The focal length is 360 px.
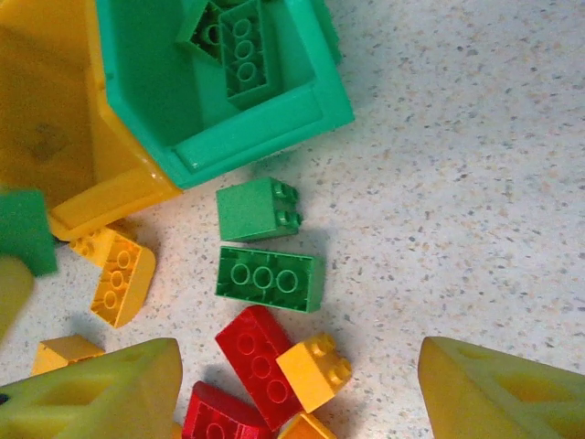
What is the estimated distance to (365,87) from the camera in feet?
0.723

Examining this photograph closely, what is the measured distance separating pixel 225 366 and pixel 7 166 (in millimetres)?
207

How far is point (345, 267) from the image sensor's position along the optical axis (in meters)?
0.214

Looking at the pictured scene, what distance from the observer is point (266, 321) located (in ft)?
0.713

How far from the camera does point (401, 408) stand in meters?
0.193

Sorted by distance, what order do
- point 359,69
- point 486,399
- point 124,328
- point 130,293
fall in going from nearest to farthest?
1. point 486,399
2. point 359,69
3. point 130,293
4. point 124,328

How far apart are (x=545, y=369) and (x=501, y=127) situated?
152mm

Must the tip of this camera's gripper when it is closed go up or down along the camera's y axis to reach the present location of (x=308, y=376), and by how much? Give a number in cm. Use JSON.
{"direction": "down", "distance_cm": 4.5}

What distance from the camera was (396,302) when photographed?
200 millimetres

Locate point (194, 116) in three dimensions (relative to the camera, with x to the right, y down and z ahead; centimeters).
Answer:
(-7.1, -7.6, 25.4)

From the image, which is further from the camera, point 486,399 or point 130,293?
point 130,293

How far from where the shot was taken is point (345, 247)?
0.216m

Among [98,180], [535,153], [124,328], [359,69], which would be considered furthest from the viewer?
[98,180]

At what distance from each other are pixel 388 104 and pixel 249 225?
109 millimetres

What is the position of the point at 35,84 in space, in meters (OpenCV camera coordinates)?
(-0.209, -0.112, 0.286)

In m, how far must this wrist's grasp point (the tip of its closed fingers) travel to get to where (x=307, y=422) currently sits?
0.123

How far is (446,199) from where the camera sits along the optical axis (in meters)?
0.194

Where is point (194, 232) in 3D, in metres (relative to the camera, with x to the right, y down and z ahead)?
(-0.074, 0.007, 0.265)

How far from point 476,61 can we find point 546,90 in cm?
3.8

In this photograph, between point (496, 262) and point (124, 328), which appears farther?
point (124, 328)

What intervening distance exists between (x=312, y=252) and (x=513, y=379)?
6.22 inches

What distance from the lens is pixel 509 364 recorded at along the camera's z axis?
0.073 m

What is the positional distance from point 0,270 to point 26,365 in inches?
11.76

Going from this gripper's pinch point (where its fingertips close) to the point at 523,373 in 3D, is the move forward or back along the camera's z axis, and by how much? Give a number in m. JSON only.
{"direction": "back", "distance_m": 0.023}

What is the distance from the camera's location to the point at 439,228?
0.194 m

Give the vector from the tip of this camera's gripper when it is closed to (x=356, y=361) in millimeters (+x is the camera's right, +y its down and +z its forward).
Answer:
(35, 45, 113)
